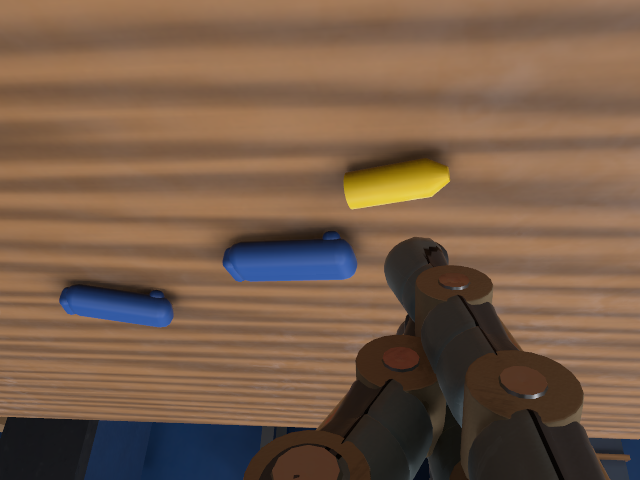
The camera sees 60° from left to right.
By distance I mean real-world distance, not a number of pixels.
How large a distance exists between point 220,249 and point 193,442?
13.823 ft

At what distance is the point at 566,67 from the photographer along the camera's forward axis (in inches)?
11.59

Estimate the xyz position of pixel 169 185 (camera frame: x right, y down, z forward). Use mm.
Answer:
(-112, -41, 411)

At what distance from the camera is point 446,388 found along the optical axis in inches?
3.23

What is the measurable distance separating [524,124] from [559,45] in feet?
0.19

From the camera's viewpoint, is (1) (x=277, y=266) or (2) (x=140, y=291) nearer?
(1) (x=277, y=266)

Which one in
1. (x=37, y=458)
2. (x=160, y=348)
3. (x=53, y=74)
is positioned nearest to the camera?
(x=53, y=74)

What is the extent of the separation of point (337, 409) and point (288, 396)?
2.851ft

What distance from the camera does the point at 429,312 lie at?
0.10m

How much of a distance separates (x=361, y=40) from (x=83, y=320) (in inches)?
20.88

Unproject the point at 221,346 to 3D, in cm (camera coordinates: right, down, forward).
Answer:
(-12.9, 14.0, 72.2)

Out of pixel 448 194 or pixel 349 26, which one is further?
pixel 448 194

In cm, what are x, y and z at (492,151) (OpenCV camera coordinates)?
(11.2, -5.7, 35.7)

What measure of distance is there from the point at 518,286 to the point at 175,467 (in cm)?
426.8

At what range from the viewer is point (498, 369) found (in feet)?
0.25

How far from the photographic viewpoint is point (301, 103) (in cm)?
32.9

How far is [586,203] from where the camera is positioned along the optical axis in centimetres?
40.0

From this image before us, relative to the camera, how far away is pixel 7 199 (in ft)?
1.45

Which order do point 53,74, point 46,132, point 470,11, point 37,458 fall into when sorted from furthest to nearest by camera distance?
1. point 37,458
2. point 46,132
3. point 53,74
4. point 470,11

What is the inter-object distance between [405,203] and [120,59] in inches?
8.58

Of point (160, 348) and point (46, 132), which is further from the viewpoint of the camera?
point (160, 348)

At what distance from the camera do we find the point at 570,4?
26.2 centimetres

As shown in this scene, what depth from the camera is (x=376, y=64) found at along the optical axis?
300 mm
